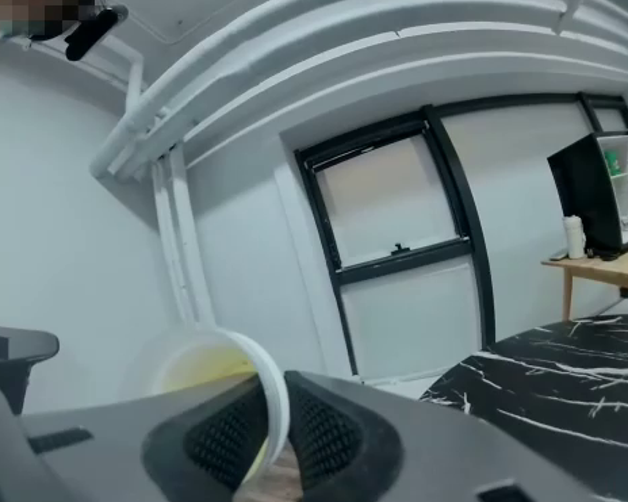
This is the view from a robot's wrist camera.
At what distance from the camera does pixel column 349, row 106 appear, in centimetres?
104.0 centimetres
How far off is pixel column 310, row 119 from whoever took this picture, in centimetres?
107.3 centimetres
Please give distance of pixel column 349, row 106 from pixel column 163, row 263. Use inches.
63.7 inches
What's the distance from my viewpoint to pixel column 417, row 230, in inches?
49.6 inches
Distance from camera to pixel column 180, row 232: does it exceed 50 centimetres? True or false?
true
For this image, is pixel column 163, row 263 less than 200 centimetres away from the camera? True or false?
true
